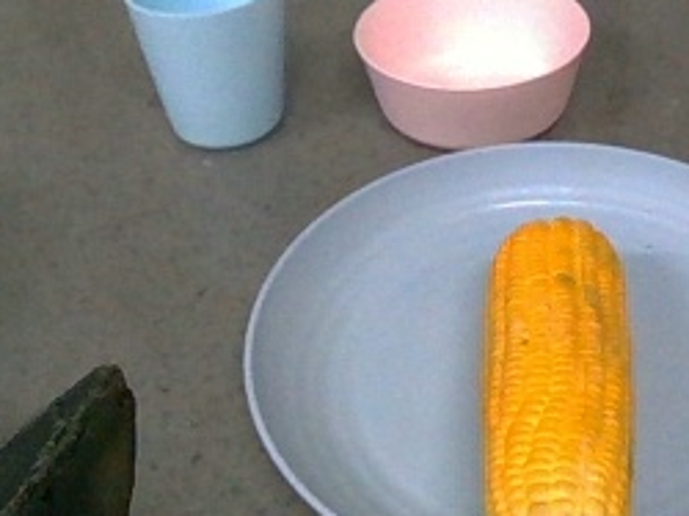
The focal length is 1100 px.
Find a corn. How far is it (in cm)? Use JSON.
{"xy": [558, 373], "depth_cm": 33.9}
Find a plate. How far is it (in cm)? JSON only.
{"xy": [362, 360], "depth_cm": 41.8}
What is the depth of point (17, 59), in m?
0.64
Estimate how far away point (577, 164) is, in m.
0.49
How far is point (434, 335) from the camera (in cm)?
43.0
